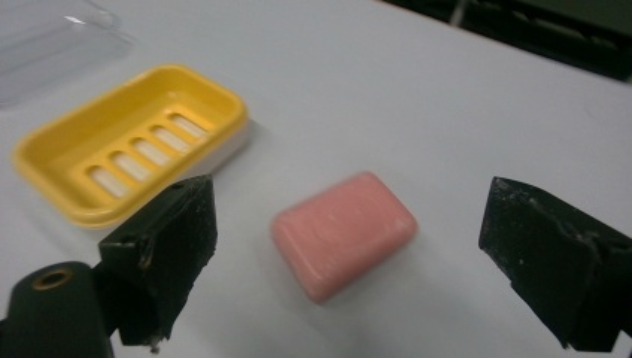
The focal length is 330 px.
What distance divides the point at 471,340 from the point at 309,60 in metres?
0.281

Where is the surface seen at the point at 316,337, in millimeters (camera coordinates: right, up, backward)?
(1, -87, -177)

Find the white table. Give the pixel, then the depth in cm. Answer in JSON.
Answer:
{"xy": [447, 90], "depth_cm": 32.4}

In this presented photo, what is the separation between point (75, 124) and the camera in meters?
0.217

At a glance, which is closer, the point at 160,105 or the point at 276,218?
the point at 276,218

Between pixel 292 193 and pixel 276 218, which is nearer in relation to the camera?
pixel 276 218

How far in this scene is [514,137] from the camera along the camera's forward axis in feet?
0.948

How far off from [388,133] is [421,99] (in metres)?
0.064

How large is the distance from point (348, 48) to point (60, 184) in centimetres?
28.9

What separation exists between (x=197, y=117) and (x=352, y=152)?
127 mm

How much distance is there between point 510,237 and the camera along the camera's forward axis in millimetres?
78

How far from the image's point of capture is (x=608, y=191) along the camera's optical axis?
25.8cm

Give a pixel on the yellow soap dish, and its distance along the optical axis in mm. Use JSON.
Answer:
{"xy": [67, 160], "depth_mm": 216}

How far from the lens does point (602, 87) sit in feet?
1.151

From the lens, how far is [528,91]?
1.097 feet

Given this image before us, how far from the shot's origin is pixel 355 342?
0.580 feet

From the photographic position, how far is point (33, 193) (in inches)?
8.57

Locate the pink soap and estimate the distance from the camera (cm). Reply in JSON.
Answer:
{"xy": [343, 231], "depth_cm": 18.5}

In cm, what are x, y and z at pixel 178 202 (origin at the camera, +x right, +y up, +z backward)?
(-3.1, -0.5, -7.4)

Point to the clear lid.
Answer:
(52,38)

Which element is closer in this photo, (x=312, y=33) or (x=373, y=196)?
(x=373, y=196)
